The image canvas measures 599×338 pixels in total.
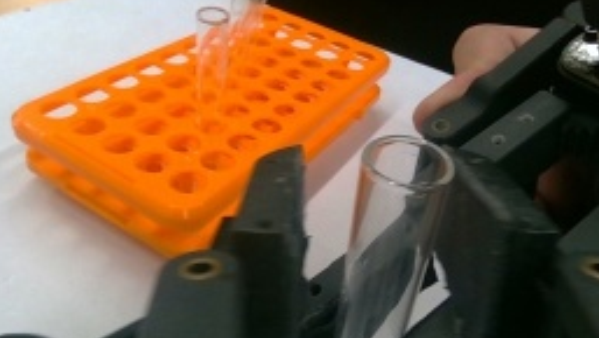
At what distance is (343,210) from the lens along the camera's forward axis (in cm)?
31.8

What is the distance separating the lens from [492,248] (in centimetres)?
7.3

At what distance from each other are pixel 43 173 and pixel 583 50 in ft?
0.865

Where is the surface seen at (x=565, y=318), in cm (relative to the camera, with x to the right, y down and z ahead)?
(3.4, 1.9, 6.3)

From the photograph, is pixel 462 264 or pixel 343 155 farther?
pixel 343 155

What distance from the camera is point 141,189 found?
0.774ft

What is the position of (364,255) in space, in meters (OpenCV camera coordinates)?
(0.013, 0.017, 0.099)

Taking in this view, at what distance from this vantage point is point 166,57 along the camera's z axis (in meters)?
0.338

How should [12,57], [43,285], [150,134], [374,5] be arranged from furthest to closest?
[374,5]
[12,57]
[150,134]
[43,285]

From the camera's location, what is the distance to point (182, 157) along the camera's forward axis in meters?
0.258

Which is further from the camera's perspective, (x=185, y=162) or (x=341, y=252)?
(x=341, y=252)

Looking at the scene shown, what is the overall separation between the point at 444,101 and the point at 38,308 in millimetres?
201

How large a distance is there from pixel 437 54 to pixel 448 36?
0.048 meters

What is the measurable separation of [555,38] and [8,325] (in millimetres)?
242

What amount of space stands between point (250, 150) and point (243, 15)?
3.06 inches

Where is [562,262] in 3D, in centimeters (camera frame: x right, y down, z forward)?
(3.6, 1.3, 6.7)

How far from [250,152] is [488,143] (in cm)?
15.9

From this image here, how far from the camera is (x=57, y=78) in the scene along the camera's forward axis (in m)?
0.388

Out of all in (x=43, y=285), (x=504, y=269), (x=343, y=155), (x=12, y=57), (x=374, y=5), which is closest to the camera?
(x=504, y=269)

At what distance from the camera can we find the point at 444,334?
101mm

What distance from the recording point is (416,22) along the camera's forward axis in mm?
1090

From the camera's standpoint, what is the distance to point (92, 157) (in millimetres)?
250

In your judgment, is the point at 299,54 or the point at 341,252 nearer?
the point at 341,252
